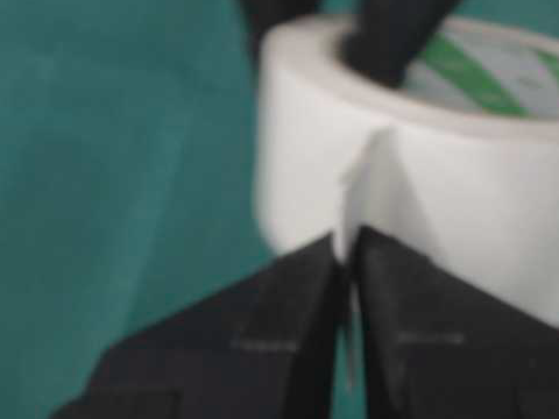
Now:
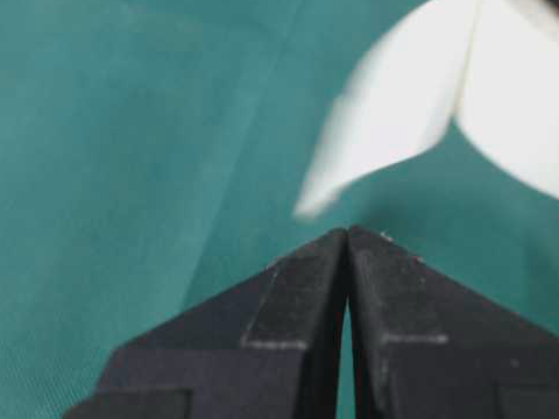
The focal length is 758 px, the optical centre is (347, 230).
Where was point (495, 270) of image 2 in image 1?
hidden
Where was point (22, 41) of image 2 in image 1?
out of view
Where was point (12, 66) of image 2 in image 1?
out of view
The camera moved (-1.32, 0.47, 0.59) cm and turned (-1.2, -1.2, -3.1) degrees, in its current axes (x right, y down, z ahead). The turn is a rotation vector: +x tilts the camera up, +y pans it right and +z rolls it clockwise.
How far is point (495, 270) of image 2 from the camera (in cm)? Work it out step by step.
Match in image 1: hidden, so can't triangulate
Depth by eye ≈ 35.1 cm
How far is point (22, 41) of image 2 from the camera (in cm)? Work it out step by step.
Match in image 1: out of view, so can't triangulate
Depth by eye ≈ 39.3 cm
